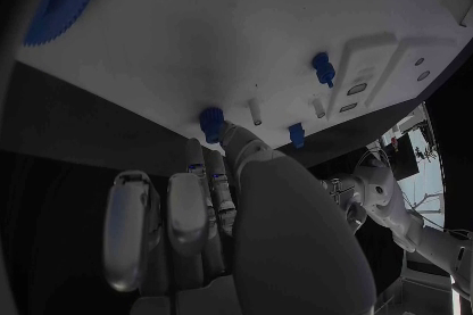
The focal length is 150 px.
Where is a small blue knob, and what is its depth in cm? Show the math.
Position in the image: (324, 68)
Endpoints: (317, 55), (332, 87)
Apparent size = sqrt((332 - 317)^2 + (87 - 55)^2) = 35 px
Actual size: about 2.3 cm
Depth = focal length * actual size / apparent size = 150 * 2.3 / 35 = 9.9 cm
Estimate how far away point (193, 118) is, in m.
0.127
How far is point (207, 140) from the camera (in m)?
0.127
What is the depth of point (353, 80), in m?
0.117
